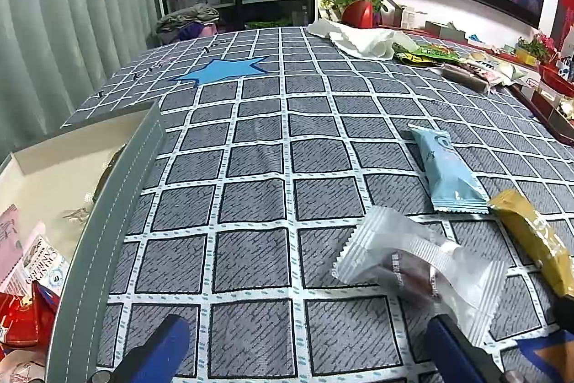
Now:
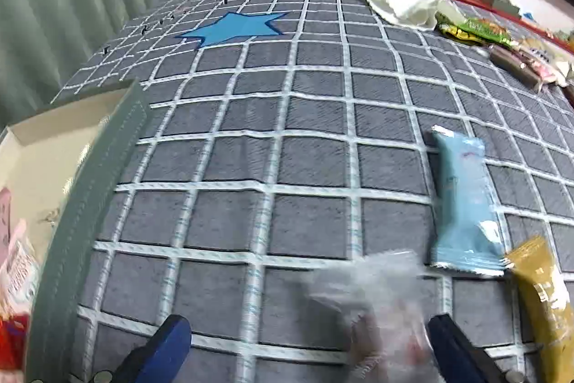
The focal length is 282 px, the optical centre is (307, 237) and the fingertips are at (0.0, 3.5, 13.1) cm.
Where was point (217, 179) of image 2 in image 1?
[241, 175]
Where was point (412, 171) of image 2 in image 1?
[398, 156]
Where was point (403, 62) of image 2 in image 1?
[373, 84]
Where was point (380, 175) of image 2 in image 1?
[374, 159]
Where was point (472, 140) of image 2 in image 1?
[440, 131]
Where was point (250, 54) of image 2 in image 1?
[246, 88]
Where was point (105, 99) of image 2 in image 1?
[120, 122]
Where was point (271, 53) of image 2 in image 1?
[264, 86]
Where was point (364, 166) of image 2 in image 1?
[361, 155]
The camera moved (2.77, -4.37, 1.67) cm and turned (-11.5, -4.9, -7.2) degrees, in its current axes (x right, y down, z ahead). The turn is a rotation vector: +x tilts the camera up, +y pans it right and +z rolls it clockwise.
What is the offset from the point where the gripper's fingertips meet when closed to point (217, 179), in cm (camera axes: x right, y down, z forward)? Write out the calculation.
In image 1: (241, 175)
Lens distortion: small
Without the rotation = (241, 175) rotated by (11.5, 4.9, 7.2) degrees = (275, 107)
Parallax in y = 107 - 179 = -72 px
Pixels from centre = 107 - 237 = -130 px
Depth = (focal length · move down - pixels from centre · move ahead) / parallax = (282 · (-4.37) - (-130) · 1.67) / (-72) = (-1232.34 - (-217.1)) / (-72) = -1015.24 / (-72) = 14.1 cm
Right of the camera ≈ -4.7 cm
Down from the camera ≈ -3.0 cm
From the fingertips = (right, down, depth) - fingertips = (-4.7, -3.0, 14.1) - (0.0, 3.5, 13.1) = (-4.7, -6.5, 1.0) cm
Would the fingertips close on that exact spot? no
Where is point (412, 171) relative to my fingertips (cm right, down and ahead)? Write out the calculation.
In image 1: (398, 156)
Lens distortion: small
Without the rotation = (398, 156) rotated by (11.5, 4.9, 7.2) degrees = (449, 102)
Parallax in y = 102 - 171 = -69 px
Pixels from centre = 102 - 237 = -135 px
Depth = (focal length · move down - pixels from centre · move ahead) / parallax = (282 · (-4.37) - (-135) · 1.67) / (-69) = (-1232.34 - (-225.45)) / (-69) = -1006.89 / (-69) = 14.6 cm
Right of the camera ≈ 5.8 cm
Down from the camera ≈ -3.7 cm
From the fingertips = (right, down, depth) - fingertips = (5.8, -3.7, 14.6) - (0.0, 3.5, 13.1) = (5.8, -7.2, 1.5) cm
Would the fingertips close on that exact spot? no
